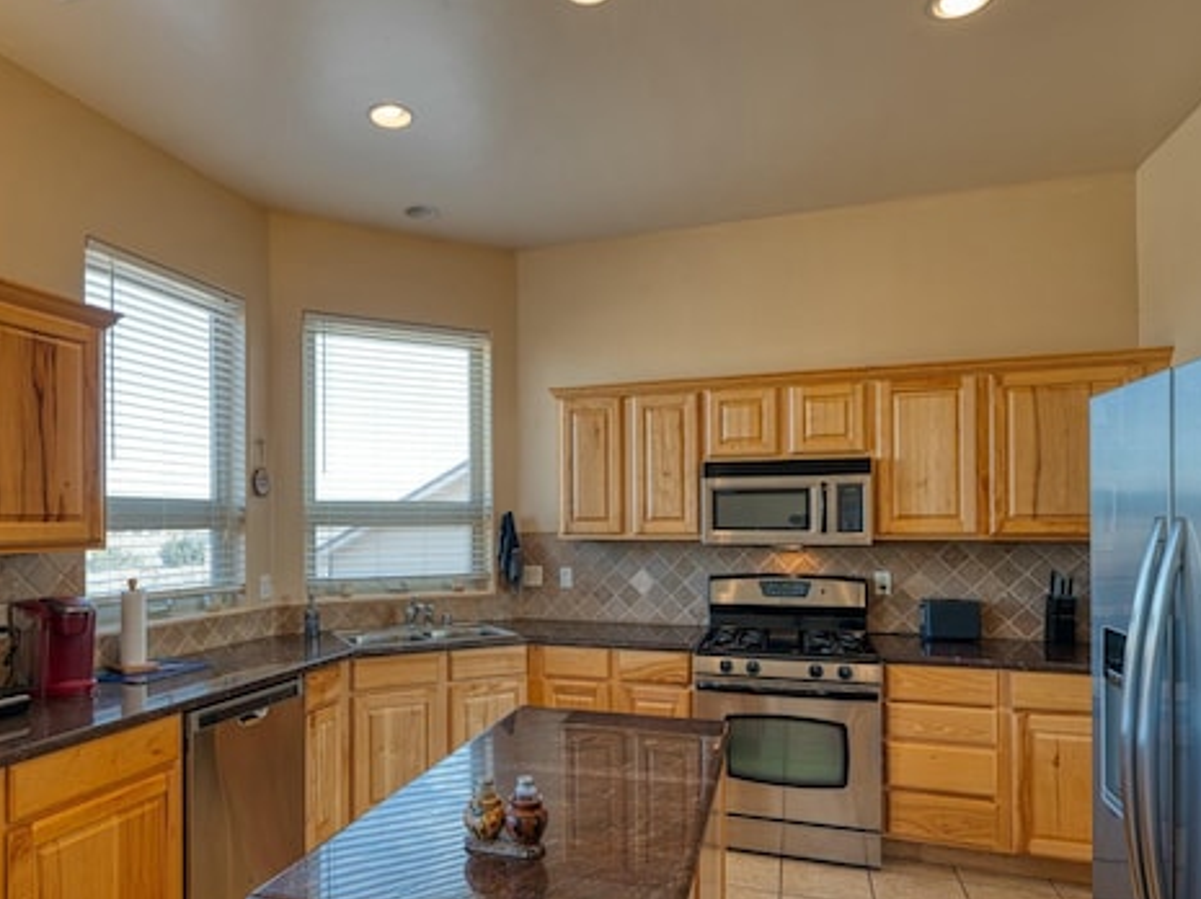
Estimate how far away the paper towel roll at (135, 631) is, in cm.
288.3
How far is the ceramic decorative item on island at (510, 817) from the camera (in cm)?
129.7
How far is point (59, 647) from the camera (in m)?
2.527
